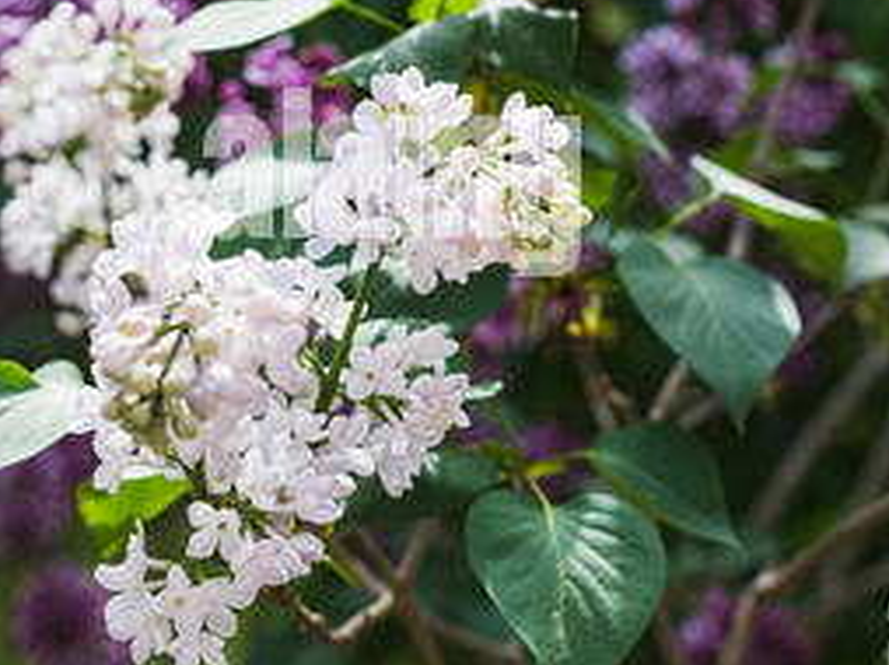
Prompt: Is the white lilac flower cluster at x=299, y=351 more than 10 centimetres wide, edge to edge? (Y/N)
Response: N

